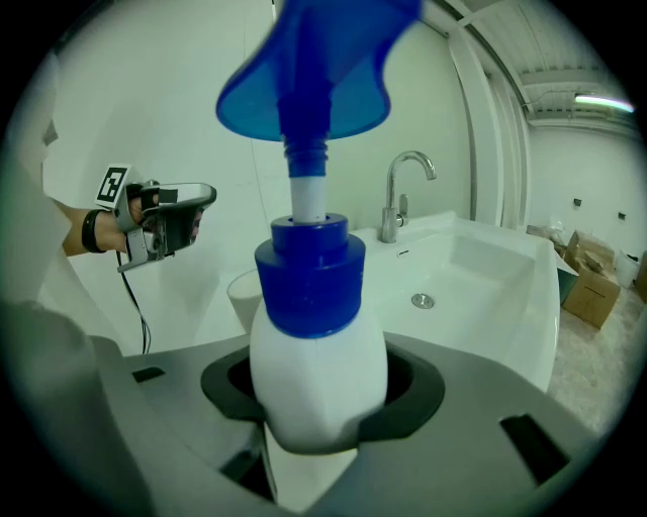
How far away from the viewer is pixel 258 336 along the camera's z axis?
68 millimetres

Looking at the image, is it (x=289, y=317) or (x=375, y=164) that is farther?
(x=375, y=164)

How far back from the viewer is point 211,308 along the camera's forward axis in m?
0.29

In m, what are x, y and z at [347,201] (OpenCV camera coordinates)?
(0.094, -0.215, 0.590)

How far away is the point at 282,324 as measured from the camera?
65 millimetres

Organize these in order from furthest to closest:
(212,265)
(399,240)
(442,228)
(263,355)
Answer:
(442,228) > (399,240) > (212,265) > (263,355)

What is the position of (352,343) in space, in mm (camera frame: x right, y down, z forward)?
(13, 41, 64)

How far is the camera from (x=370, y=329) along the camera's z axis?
72mm

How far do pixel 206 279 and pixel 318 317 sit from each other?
18.35 inches

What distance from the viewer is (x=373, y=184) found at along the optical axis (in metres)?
0.61

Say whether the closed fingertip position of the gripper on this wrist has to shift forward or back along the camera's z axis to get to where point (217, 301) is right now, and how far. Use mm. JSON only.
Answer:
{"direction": "forward", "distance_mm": 202}

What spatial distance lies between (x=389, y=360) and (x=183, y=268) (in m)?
0.51

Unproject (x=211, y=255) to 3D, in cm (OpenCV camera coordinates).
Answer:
(-31.1, 0.3, 36.9)

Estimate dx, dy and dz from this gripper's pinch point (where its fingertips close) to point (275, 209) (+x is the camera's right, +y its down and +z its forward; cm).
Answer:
(-12.3, -17.5, 28.3)

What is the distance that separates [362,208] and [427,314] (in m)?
0.47

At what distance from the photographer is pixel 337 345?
0.06 meters

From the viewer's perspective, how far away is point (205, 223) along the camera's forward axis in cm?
34.2

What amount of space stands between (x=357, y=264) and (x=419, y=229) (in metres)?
0.61

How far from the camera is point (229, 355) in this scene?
0.06 m

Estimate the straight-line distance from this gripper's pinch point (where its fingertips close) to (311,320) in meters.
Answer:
0.05

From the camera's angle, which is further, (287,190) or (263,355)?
(287,190)

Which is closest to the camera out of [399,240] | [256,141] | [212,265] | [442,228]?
[256,141]

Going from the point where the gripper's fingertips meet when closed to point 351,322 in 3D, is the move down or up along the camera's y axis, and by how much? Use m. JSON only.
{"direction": "up", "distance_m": 0.020}

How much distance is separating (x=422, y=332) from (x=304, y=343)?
0.38 m

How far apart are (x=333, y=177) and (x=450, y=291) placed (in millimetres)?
572

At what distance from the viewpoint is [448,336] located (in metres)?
0.28
